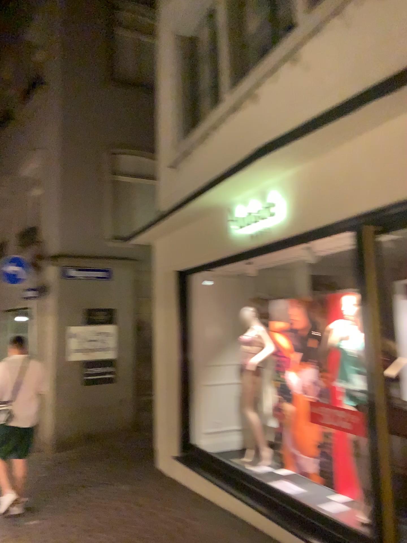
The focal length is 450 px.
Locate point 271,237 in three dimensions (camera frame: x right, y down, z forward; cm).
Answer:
(57, -23, 374)

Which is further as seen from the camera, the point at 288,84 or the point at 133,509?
the point at 133,509

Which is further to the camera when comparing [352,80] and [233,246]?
[233,246]

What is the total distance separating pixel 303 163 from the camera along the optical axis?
323cm

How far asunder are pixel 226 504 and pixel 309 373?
143cm

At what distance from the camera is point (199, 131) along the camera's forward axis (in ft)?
16.4

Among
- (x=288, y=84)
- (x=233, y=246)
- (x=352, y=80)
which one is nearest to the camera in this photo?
(x=352, y=80)

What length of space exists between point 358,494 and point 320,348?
3.99 ft

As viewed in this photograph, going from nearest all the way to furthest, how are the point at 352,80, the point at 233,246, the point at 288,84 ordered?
the point at 352,80, the point at 288,84, the point at 233,246

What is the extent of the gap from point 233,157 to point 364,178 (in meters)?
1.67

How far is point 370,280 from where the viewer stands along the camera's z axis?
2.91 metres

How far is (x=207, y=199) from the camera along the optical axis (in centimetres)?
410

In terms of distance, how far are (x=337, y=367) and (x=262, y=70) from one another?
2534 millimetres

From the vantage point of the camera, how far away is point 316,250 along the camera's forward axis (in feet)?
11.5

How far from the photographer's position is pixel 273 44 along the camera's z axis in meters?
4.14

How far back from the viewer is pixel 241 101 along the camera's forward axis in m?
4.12

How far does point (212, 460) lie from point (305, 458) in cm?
97

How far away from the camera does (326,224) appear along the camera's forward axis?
10.5ft

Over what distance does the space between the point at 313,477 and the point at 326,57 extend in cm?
373

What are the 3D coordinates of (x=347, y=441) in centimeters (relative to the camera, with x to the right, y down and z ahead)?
(123, 149, 383)

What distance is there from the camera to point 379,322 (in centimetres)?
293

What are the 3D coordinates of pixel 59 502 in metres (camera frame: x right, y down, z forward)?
(-1.51, 2.49, 4.75)
